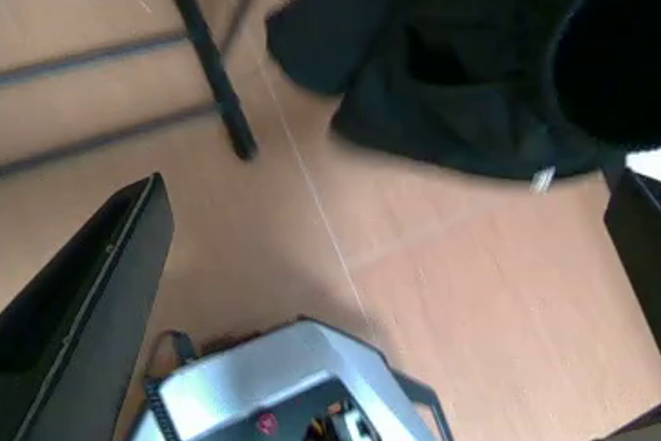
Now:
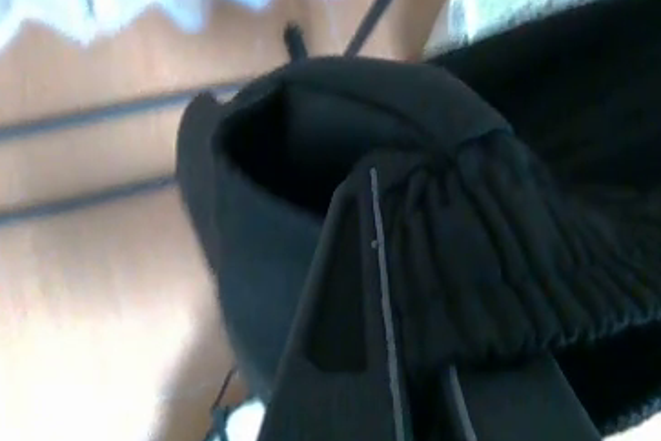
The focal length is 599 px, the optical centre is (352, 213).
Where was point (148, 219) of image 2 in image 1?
[47, 197]
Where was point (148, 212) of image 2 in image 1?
[42, 189]
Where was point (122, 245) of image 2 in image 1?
[17, 227]
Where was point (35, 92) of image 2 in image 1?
out of view
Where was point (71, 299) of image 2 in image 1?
out of view
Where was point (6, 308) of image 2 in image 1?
out of view
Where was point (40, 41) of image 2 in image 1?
out of view
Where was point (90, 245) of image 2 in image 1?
out of view
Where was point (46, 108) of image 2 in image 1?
out of view
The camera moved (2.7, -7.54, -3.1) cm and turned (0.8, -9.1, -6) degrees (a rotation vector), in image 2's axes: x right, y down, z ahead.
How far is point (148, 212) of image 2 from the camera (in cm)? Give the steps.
Match in image 1: (42, 189)
Lens distortion: small
Corrected for the turn = (42, 189) rotated by (-0.8, 9.1, 6) degrees = (158, 173)
Shift in y = 173 - 212 = -39 px
Pixels from centre = 173 - 213 = -40 px
Depth = (focal length · move down - pixels from centre · move ahead) / shift = (599 · (-7.54) - (-40) · (-3.1)) / (-39) = (-4516.46 - 124) / (-39) = -4640.46 / (-39) = 119.0 cm
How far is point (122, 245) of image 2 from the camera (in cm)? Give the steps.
Match in image 1: (17, 227)
Lens distortion: small
Corrected for the turn = (17, 227) rotated by (-0.8, 9.1, 6) degrees = (132, 206)
Shift in y = 206 - 245 = -39 px
Pixels from centre = 206 - 213 = -7 px
Depth = (focal length · move down - pixels from centre · move ahead) / shift = (599 · (-7.54) - (-7) · (-3.1)) / (-39) = (-4516.46 - 21.7) / (-39) = -4538.16 / (-39) = 116.4 cm
